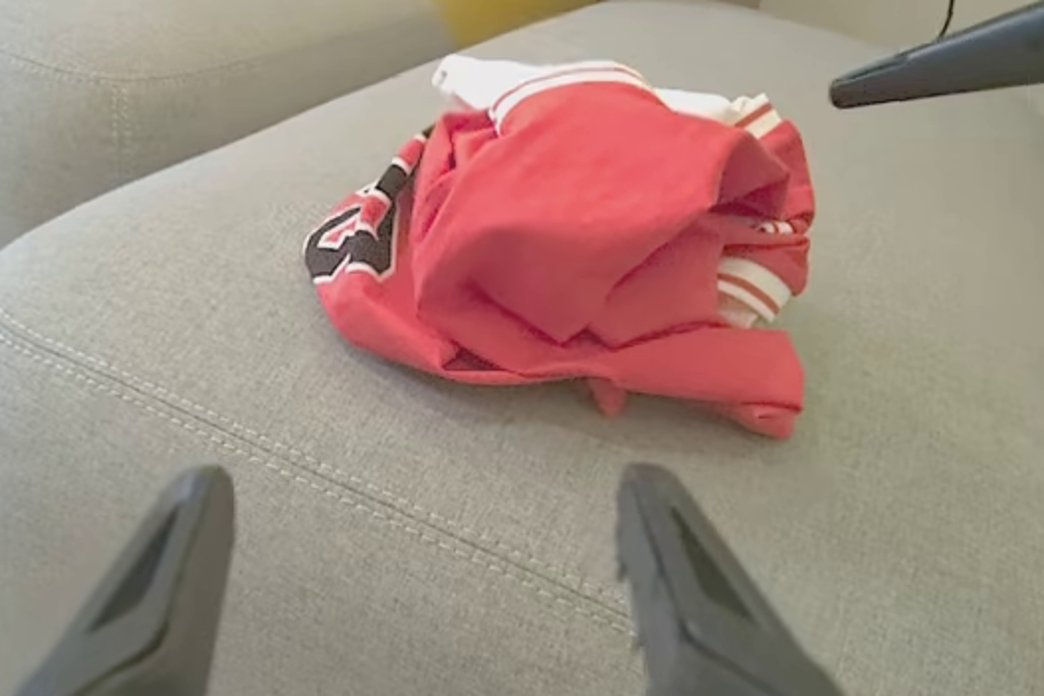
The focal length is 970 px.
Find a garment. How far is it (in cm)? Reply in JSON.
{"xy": [575, 236], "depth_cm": 32.4}
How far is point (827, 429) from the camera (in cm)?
38.7
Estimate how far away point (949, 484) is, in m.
0.375
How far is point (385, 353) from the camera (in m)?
0.372
